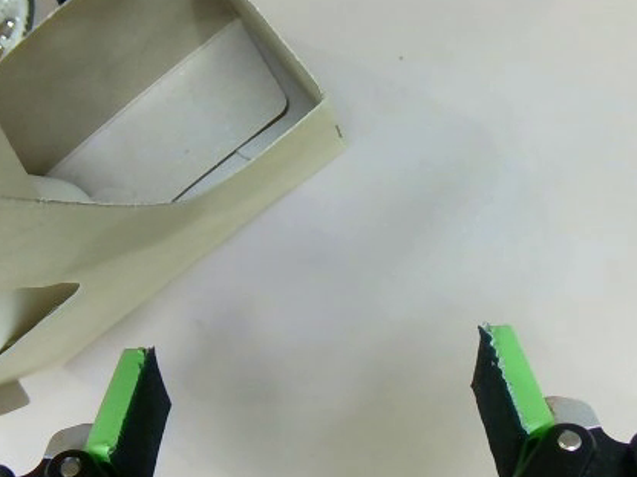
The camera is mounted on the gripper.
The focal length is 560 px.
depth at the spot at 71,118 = 230 millimetres
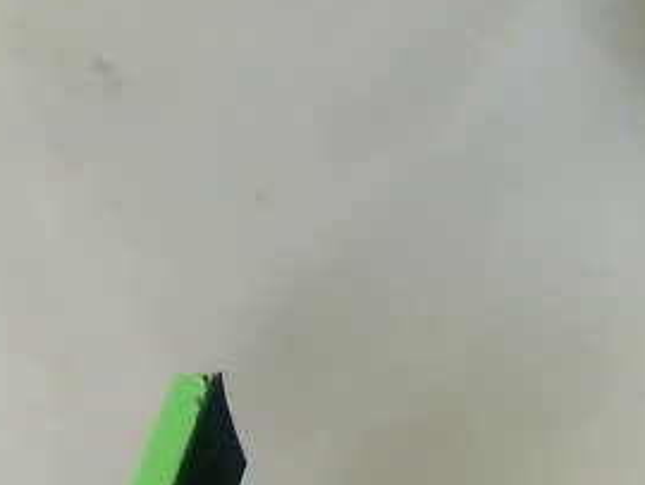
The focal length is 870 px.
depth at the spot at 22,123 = 387 millimetres
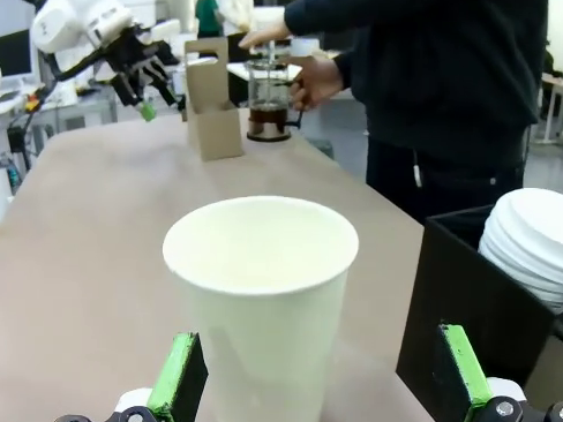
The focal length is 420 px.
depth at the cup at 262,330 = 166 millimetres
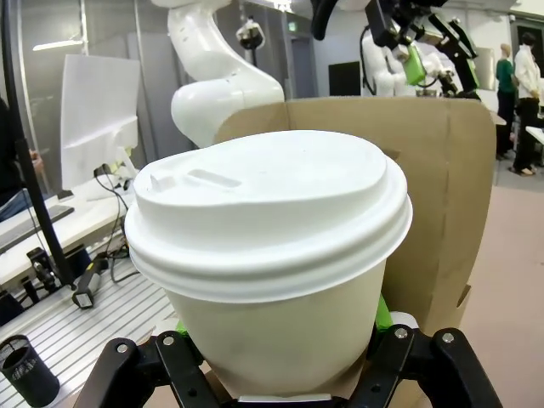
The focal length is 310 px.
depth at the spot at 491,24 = 3934 millimetres
